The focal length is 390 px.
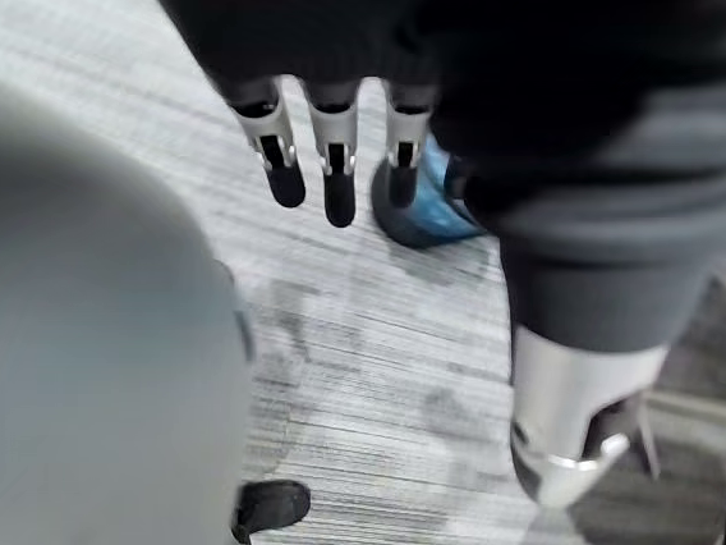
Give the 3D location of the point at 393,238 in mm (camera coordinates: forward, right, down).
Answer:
(651, 52, -58)

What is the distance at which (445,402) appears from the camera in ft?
2.190

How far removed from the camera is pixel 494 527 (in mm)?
681

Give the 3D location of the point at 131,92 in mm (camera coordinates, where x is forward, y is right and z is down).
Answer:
(538, -308, -239)

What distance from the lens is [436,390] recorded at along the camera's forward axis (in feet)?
2.176

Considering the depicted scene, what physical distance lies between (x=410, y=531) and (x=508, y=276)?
71.2 centimetres

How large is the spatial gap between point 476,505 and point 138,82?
852 mm

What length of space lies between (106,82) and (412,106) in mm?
570

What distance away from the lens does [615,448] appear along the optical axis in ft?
0.232

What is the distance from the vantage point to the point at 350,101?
0.419 feet

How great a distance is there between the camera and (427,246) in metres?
0.666

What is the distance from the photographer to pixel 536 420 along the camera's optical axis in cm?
7.6

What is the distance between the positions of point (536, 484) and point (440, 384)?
605 mm

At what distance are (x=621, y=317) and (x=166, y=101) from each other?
0.631 metres

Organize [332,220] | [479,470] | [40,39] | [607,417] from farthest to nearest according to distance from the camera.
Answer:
[479,470], [40,39], [332,220], [607,417]

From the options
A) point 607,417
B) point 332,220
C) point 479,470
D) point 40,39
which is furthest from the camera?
point 479,470

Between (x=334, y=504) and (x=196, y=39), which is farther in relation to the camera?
(x=334, y=504)

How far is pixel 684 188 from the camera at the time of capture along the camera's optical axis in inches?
1.71

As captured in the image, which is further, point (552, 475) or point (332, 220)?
point (332, 220)

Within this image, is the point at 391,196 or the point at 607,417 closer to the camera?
the point at 607,417

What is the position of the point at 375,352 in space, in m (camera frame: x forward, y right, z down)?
(0.629, 0.021, 0.131)

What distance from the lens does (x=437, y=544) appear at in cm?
64.2

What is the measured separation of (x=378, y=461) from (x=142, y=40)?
70.5cm
